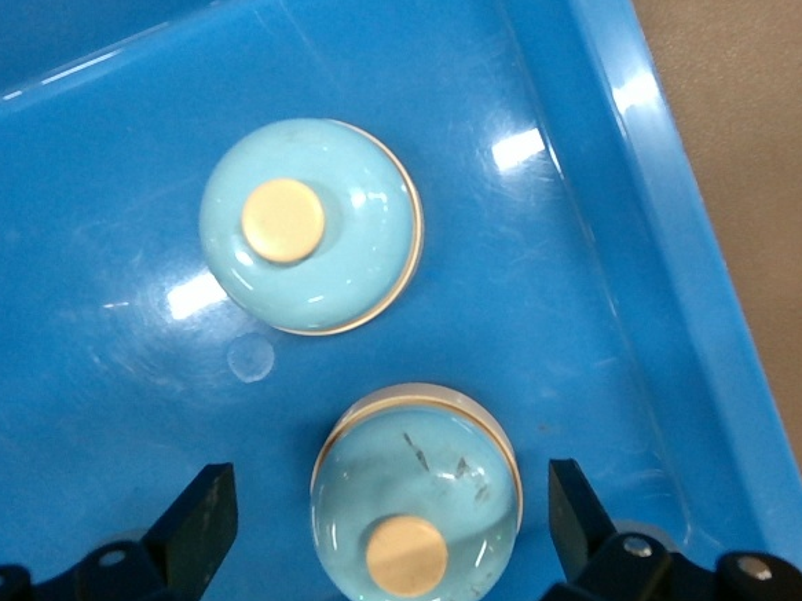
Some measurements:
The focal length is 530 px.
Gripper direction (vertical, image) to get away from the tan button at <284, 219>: down.
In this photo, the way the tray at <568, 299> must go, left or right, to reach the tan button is left.
